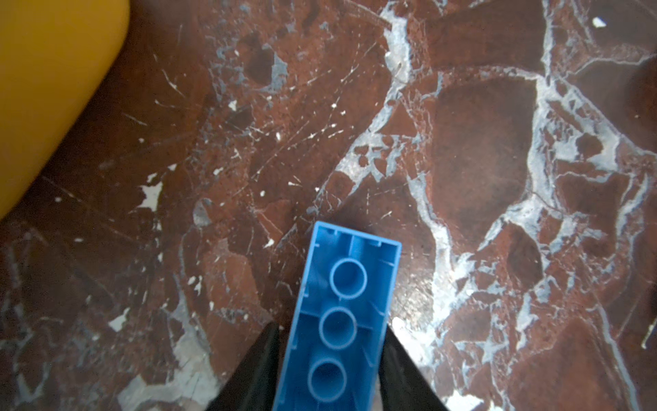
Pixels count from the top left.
What's the camera depth reading for the spot at pixel 506,99 (cm)? Answer: 11.7 cm
Camera distance of the spot at pixel 241,301 (cm)? Answer: 9.9 cm
Tell me the distance from the camera to the spot at pixel 308,191. Give it in cm. Answer: 10.5 cm
Let me know the depth of the spot at pixel 430,162. Give it in cm. Answer: 11.1 cm
which one closer to camera, the spot at pixel 81,362 or the spot at pixel 258,381? Answer: the spot at pixel 258,381
